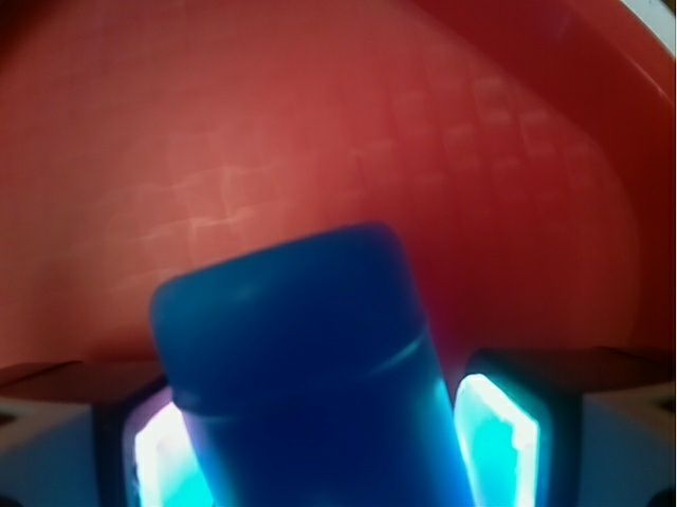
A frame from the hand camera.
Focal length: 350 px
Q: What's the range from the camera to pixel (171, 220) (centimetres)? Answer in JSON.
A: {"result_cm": 7.4}
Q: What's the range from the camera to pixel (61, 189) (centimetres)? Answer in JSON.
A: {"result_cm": 7.3}
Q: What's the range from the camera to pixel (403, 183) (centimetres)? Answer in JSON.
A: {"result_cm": 7.6}
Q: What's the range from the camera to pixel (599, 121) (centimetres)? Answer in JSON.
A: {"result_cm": 7.7}
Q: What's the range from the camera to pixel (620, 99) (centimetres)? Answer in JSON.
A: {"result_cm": 7.7}
